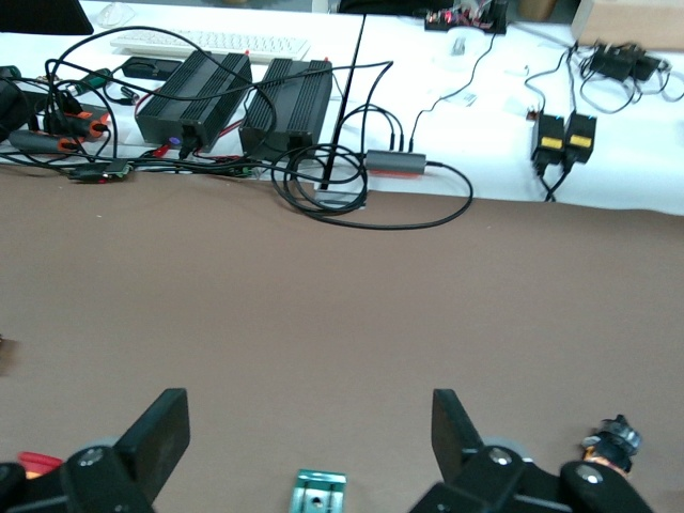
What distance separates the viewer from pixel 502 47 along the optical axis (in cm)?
97.3

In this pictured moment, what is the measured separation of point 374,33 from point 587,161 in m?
0.612

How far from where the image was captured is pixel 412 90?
0.846 m

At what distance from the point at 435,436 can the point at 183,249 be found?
1.621 ft

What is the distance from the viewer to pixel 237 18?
1.070 metres

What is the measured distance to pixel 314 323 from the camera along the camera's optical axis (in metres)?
0.491

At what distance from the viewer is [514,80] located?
0.873 m

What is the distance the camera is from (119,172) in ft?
2.097

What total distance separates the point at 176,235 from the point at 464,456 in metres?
0.544

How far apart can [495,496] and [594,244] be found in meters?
0.573

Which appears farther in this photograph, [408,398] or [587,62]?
[587,62]

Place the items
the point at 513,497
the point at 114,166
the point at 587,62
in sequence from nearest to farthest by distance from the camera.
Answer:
the point at 513,497, the point at 114,166, the point at 587,62

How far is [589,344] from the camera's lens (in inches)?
18.58

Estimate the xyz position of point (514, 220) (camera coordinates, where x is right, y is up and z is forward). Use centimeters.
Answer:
(24.5, 5.8, 59.6)

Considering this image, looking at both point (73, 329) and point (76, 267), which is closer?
point (73, 329)

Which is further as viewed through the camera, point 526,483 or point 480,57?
point 480,57

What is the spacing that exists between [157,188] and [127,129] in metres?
0.198

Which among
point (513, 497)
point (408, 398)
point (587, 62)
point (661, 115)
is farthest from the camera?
point (587, 62)

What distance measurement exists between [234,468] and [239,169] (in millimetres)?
442

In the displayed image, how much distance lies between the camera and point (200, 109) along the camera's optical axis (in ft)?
2.261

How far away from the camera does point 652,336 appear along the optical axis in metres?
0.479

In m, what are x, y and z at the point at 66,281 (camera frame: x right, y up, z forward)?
(-0.359, -0.026, 0.529)

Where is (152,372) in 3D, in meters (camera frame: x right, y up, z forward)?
(-0.211, -0.122, 0.451)
